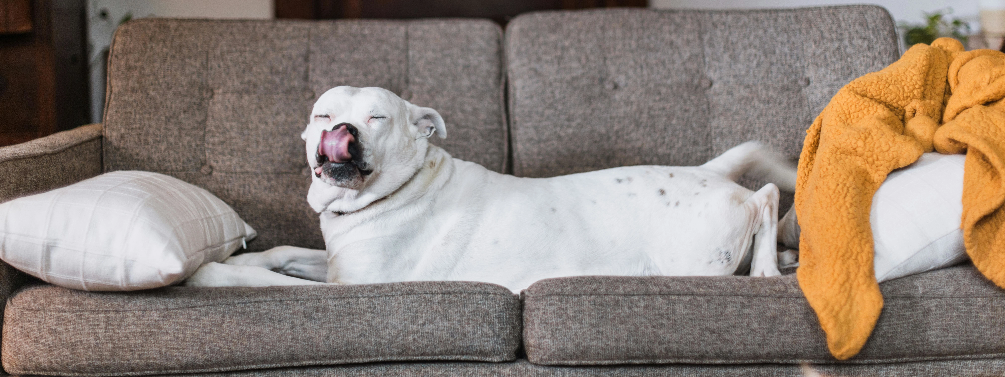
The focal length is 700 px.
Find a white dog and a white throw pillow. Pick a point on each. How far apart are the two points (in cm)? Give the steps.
White dog: at (503, 212), depth ≈ 103.7 cm
White throw pillow: at (919, 217), depth ≈ 87.2 cm
Gap in the image plane ≈ 51.8 cm
Depth gap = 103.7 - 87.2 = 16.5 cm
Distance = √(gap in the image plane² + depth gap²) = √(51.8² + 16.5²) = 54.4 cm
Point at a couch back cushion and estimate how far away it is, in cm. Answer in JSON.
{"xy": [272, 93], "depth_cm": 126.0}
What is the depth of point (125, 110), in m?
1.22
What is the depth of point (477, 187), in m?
1.06
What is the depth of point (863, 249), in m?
0.85
